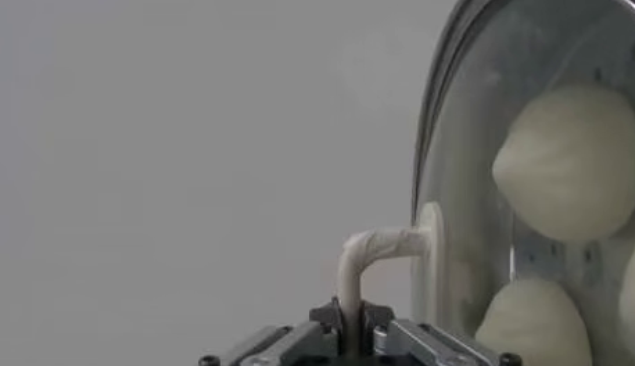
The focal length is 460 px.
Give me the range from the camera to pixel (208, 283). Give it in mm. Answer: 499
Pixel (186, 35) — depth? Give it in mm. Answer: 560
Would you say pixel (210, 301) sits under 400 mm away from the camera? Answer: no
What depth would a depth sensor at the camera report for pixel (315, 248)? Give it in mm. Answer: 516
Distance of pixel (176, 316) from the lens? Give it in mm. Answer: 489
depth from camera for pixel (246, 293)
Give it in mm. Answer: 500
